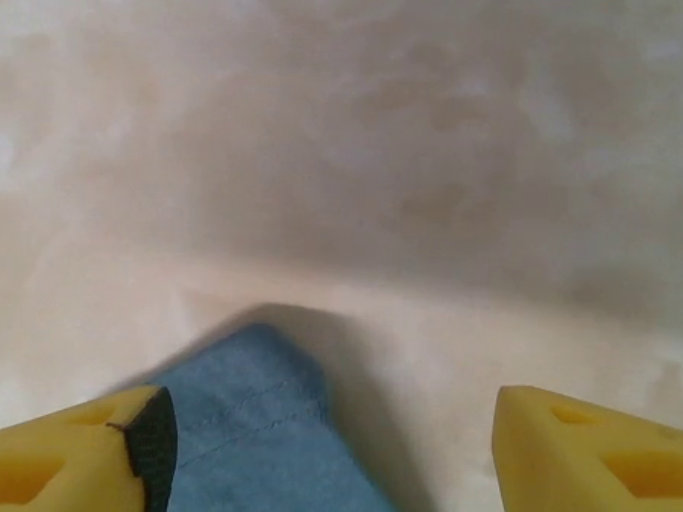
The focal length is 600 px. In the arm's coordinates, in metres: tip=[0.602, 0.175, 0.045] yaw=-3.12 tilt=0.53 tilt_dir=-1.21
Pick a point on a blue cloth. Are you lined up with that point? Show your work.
Blue cloth: pixel (266, 479)
Going straight down, the gripper lands at: (359, 370)
Error right in the image ≈ -0.019 m
Error up in the image ≈ -0.023 m
Image right, in the arm's axes = (cos(yaw), sin(yaw)) = (cos(-3.12), sin(-3.12)) = (-1.000, -0.022)
Image up, in the arm's axes = (-sin(yaw), cos(yaw)) = (0.022, -1.000)
Move = error right × image right + error up × image up = -0.019 × (-1.000, -0.022) + (-0.023) × (0.022, -1.000) = (0.018, 0.023) m
New position = tip + move = (0.602, 0.175) + (0.018, 0.023) = (0.620, 0.198) m
Length of the move = √(0.018² + 0.023²) = 0.029 m
Lined up (within 0.02 m)? 0.029 ≥ 0.02, so no
